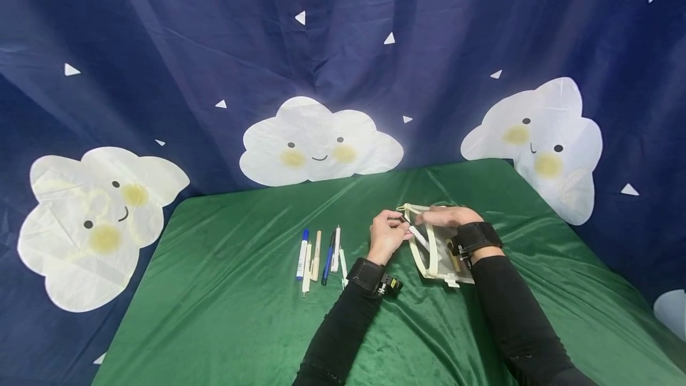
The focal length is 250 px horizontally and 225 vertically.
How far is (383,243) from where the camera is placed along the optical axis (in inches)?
18.69

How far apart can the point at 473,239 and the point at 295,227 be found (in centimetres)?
40.7

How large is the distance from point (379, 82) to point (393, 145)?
7.50 inches

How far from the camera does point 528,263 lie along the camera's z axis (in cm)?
52.2

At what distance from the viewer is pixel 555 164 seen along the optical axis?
1.988 ft

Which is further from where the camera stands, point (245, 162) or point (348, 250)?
point (245, 162)

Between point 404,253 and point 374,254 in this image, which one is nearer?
point 374,254

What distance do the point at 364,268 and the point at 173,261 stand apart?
0.48m

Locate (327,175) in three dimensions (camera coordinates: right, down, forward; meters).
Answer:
(-0.050, -0.058, 0.759)

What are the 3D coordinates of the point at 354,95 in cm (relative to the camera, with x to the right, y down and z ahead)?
(2.3, -25.1, 58.5)

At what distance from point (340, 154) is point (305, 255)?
317mm

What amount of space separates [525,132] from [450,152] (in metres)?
0.19

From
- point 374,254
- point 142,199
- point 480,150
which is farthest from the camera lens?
point 480,150

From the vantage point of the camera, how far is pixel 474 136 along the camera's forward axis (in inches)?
27.91

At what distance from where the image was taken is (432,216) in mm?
506

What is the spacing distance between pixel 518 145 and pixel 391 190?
0.39m

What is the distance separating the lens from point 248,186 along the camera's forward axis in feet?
2.52

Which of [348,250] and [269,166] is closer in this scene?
[348,250]

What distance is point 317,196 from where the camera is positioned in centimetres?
72.4

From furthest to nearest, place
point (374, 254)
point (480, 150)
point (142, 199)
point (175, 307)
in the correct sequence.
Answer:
point (480, 150)
point (142, 199)
point (175, 307)
point (374, 254)

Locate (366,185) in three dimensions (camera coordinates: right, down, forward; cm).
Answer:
(6.4, -2.3, 72.9)

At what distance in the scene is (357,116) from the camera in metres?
0.63

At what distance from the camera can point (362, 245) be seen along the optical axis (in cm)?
59.4
